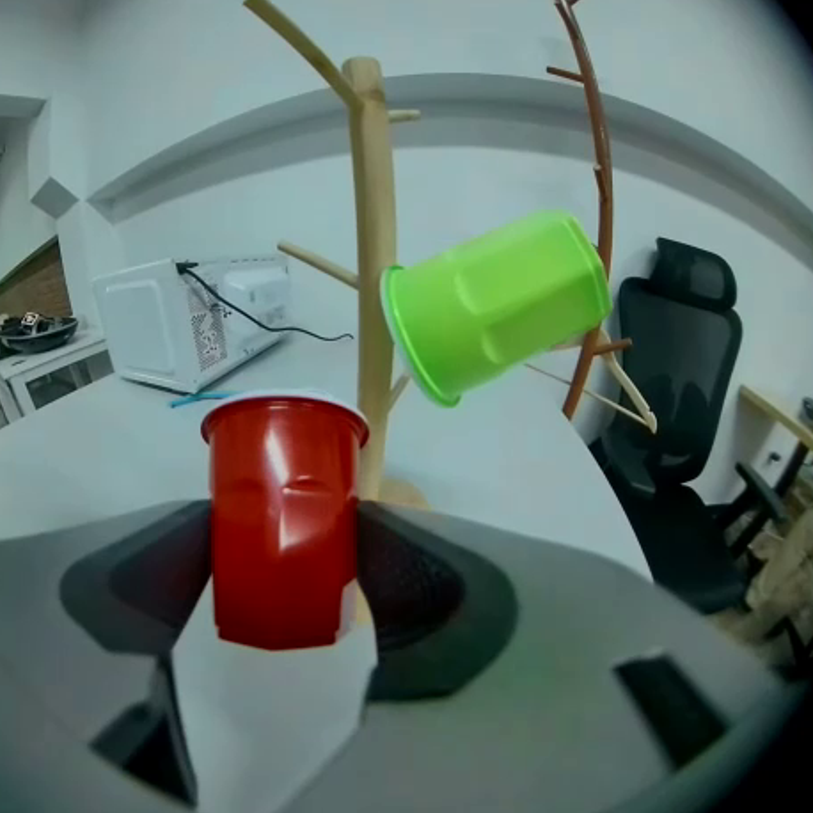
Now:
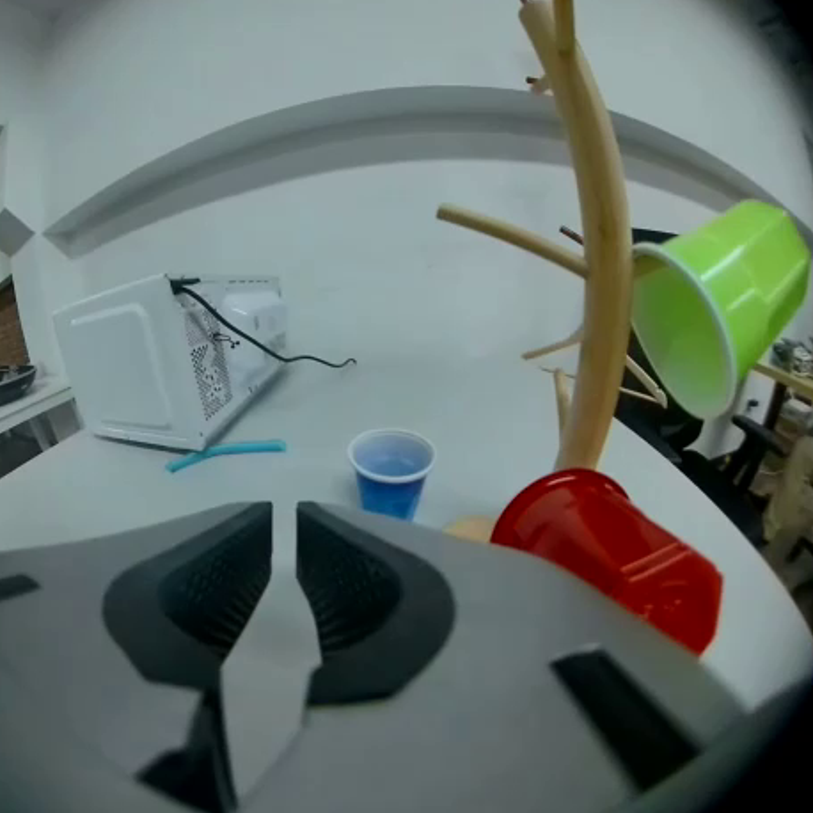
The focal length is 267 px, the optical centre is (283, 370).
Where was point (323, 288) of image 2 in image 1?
hidden
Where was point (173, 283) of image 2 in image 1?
[178, 265]
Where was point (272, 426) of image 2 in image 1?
[257, 382]
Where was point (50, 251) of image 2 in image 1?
[93, 215]
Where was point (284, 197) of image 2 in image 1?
[304, 177]
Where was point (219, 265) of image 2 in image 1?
[238, 241]
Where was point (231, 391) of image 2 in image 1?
[226, 351]
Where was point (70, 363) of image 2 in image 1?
[104, 320]
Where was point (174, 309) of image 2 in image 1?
[179, 285]
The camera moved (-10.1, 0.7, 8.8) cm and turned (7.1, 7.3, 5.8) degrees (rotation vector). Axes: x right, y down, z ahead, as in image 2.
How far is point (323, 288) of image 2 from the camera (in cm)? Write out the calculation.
Match in image 1: hidden, so can't triangulate
Depth ≈ 82.1 cm
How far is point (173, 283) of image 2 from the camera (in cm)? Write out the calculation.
Match in image 1: (178, 265)
Lens distortion: too large to triangulate
Depth ≈ 30.8 cm
